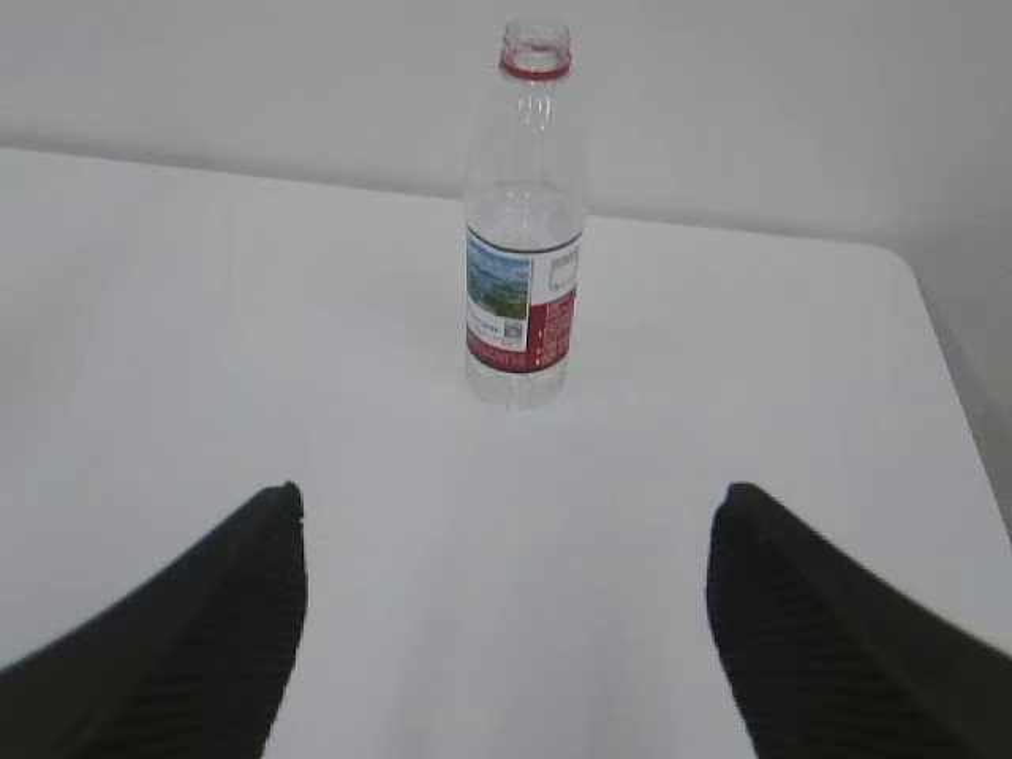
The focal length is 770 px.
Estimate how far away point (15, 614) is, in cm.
36.6
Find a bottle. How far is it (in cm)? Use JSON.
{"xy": [525, 182], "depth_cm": 36.9}
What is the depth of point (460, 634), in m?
0.366
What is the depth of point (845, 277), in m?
0.576
